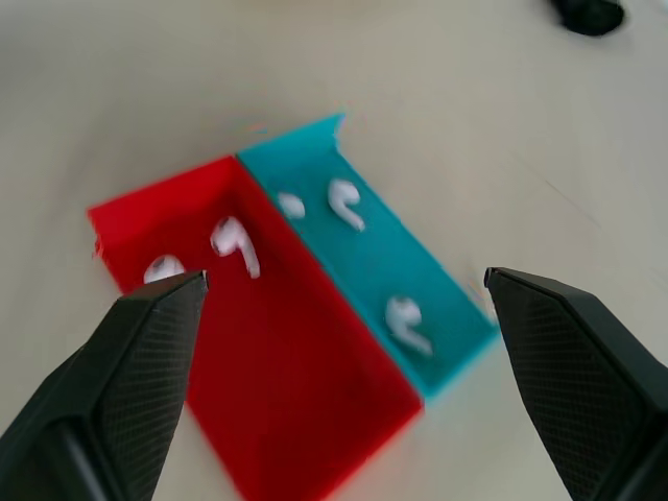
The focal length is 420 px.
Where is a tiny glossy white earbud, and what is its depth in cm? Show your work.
Location: (402, 313)
Opposite edges: (396, 296), (414, 350)
Apparent size = √((414 - 396)² + (350 - 296)²) = 57 px
Real size ≈ 3.1 cm
Depth = focal length · real size / apparent size = 420 · 3.1 / 57 = 22.8 cm
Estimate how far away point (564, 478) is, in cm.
7.2
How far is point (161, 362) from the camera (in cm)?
7.4
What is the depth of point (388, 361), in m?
0.184
